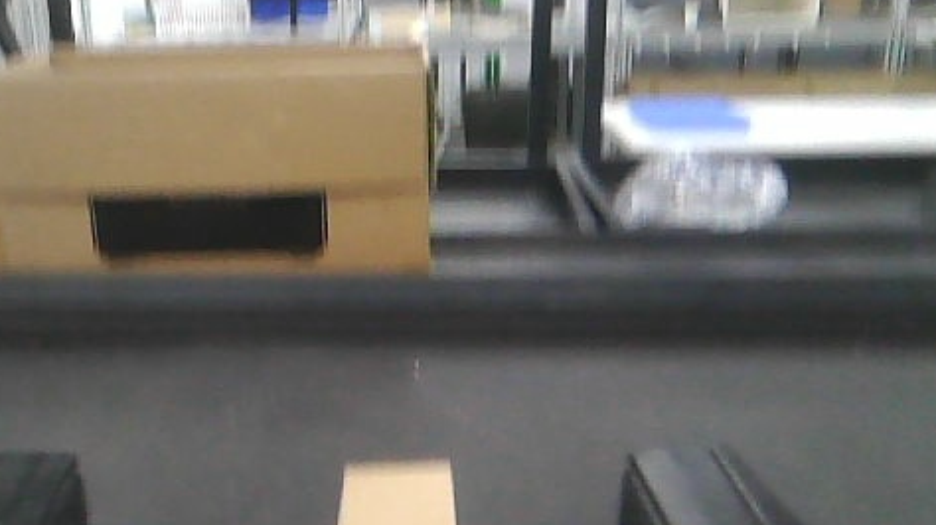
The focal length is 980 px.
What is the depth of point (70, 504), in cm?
9.3
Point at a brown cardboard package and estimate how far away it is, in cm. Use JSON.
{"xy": [192, 125], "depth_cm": 99.1}
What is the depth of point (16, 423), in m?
0.881
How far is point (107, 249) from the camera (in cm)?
104.5
